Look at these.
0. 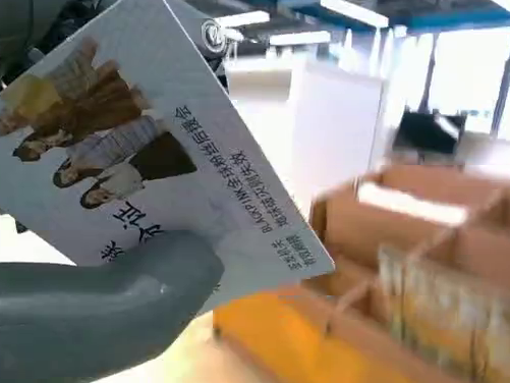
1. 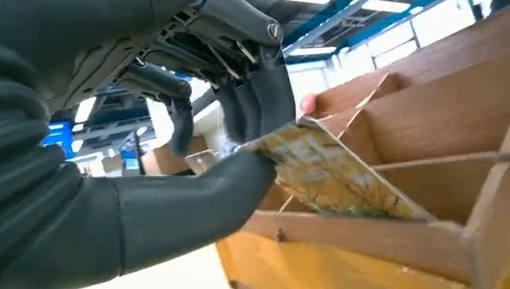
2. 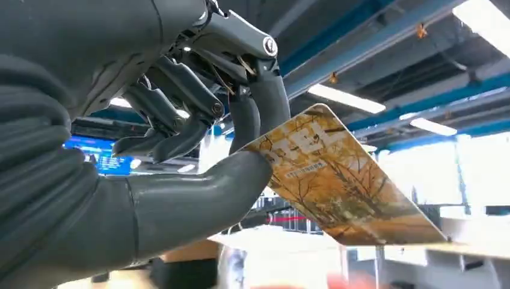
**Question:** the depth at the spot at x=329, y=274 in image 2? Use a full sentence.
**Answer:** Seen from the camera, the spot at x=329, y=274 in image 2 lies at a depth of 49.0 cm.

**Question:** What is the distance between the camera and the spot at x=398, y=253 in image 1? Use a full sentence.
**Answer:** The estimated depth of the spot at x=398, y=253 in image 1 from the camera is 9.7 cm.

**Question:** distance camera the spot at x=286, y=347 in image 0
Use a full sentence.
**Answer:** From the lens, the spot at x=286, y=347 in image 0 is about 25.6 cm away.

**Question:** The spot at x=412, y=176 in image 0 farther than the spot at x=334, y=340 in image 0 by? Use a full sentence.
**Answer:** The depth gap between the spot at x=334, y=340 in image 0 and the farther spot at x=412, y=176 in image 0 is 13.5 cm.

